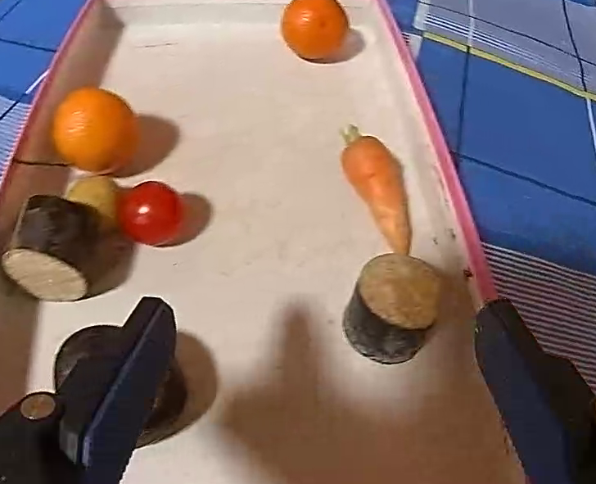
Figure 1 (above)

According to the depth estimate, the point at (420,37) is 31.7 centimetres from the camera.
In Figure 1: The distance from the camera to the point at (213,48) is 29.0 centimetres.
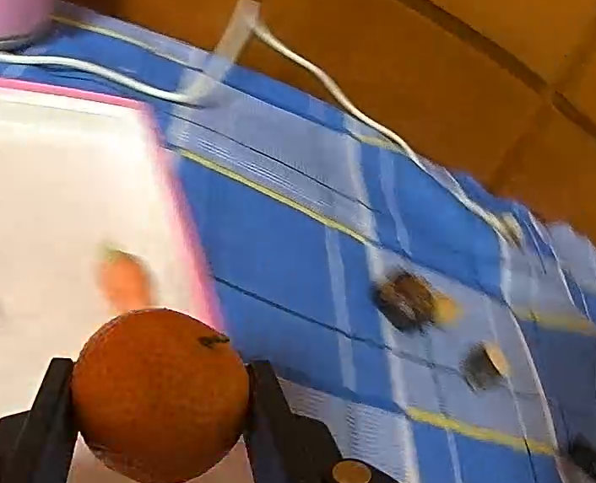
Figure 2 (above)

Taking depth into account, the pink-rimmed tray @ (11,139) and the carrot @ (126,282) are 13.6 centimetres apart.
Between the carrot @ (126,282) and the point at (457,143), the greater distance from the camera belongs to the point at (457,143).
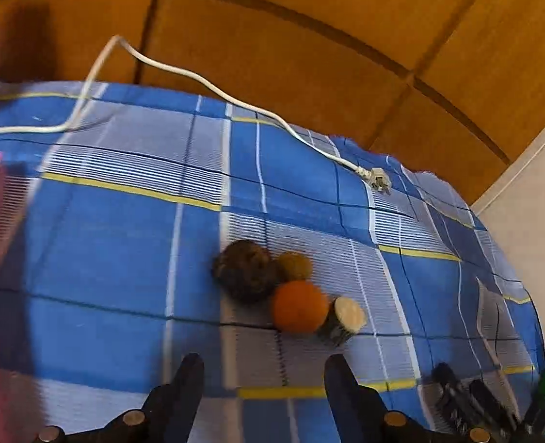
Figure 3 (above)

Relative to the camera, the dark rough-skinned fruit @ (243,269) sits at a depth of 19.9 centimetres.
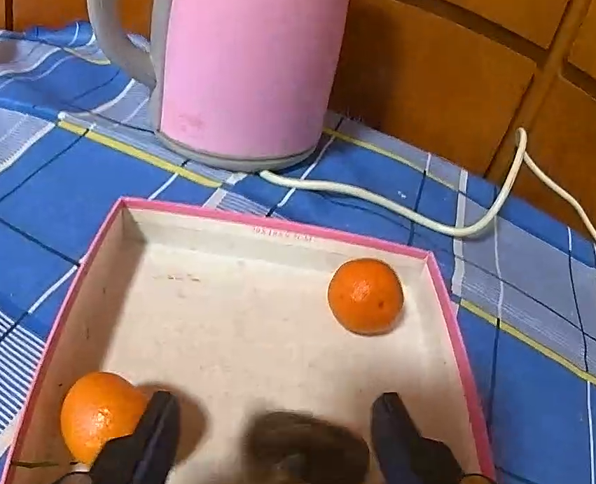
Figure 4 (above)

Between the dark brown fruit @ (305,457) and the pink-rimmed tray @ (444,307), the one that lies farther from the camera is the pink-rimmed tray.
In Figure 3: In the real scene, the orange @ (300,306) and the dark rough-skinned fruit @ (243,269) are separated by 4.5 centimetres, point to point.
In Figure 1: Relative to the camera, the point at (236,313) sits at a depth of 19.2 centimetres.
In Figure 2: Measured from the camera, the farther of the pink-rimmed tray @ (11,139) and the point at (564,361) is the point at (564,361).
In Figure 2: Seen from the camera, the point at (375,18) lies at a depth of 53.8 centimetres.
